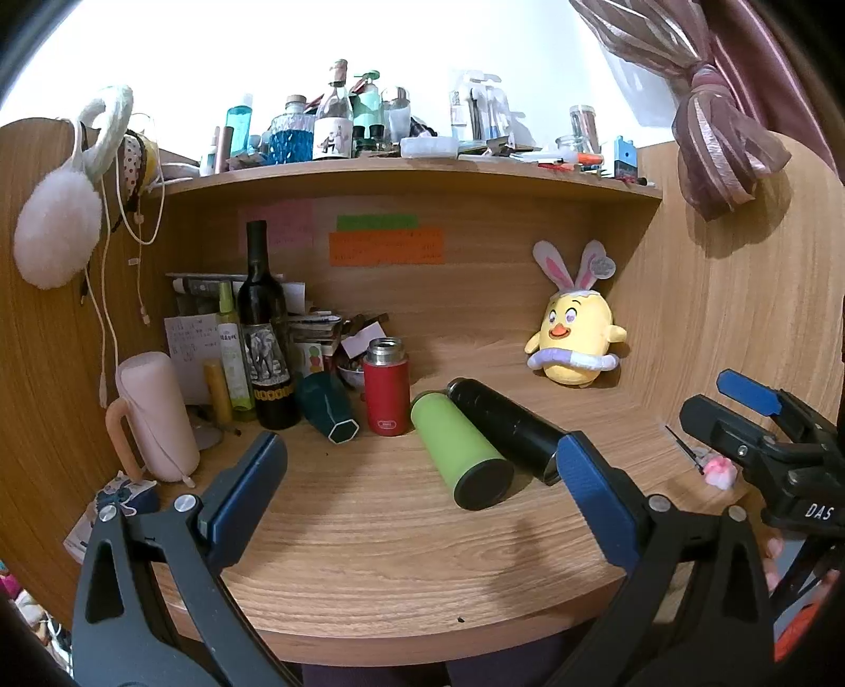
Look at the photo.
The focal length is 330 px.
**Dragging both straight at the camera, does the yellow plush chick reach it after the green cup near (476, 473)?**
Yes

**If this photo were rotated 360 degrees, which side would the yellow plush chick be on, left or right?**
Right

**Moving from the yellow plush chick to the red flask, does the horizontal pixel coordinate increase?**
No

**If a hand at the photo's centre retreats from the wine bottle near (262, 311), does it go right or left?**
Right

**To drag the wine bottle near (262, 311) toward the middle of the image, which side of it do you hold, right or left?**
Right

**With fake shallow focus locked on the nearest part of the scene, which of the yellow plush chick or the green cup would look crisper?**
The green cup

